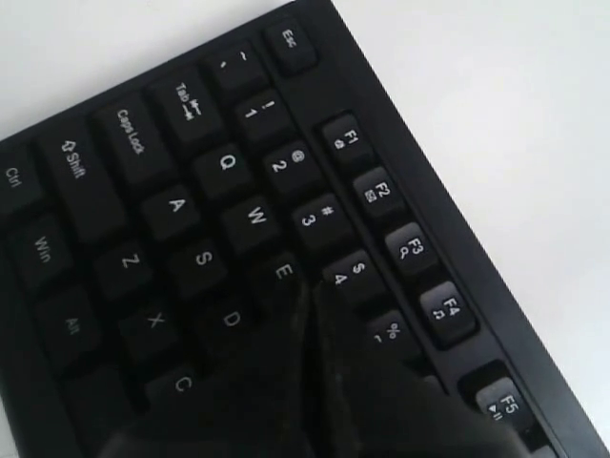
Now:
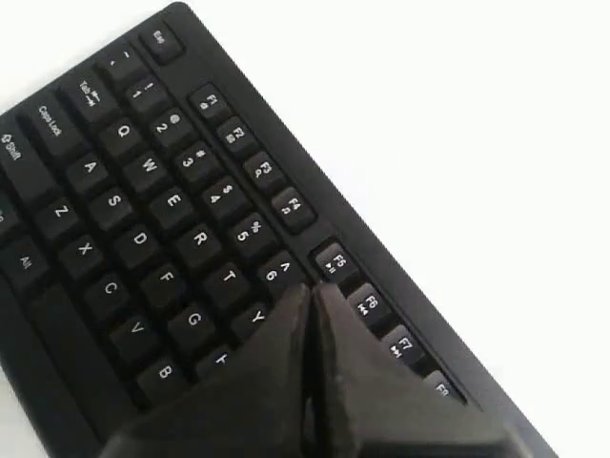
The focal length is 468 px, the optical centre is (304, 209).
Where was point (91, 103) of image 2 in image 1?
[189, 116]
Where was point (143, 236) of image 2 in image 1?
[237, 316]
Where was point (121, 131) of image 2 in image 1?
[224, 161]
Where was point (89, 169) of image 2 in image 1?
[174, 207]
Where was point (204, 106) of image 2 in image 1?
[339, 145]
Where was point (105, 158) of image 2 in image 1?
[197, 196]
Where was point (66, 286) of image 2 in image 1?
[123, 370]
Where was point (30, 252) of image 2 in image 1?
[80, 312]
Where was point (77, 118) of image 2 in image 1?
[167, 135]
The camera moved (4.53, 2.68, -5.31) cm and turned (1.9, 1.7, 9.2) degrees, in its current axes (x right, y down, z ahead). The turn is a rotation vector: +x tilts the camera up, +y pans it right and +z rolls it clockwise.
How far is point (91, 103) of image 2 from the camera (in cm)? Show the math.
Match in image 1: (189, 116)
Lens distortion: small
Corrected for the turn = (189, 116) rotated by (-1.9, -1.7, -9.2) degrees = (163, 152)
Shift in x = 163 - 91 = 72 px
Pixels from centre = 163 - 304 = -141 px
Depth = (focal length · move right - pixels from centre · move ahead) / shift = (468 · 4.53 - (-141) · (-5.31)) / 72 = (2120.04 - 748.71) / 72 = 1371.33 / 72 = 19.0 cm
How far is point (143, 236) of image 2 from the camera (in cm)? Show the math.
Match in image 1: (237, 316)
Lens distortion: small
Corrected for the turn = (237, 316) rotated by (-1.9, -1.7, -9.2) degrees = (242, 343)
Shift in y = 343 - 236 = 107 px
Pixels from centre = 343 - 209 = 134 px
Depth = (focal length · move down - pixels from centre · move ahead) / shift = (468 · 2.68 - 134 · (-5.31)) / 107 = (1254.24 - (-711.54)) / 107 = 1965.78 / 107 = 18.4 cm
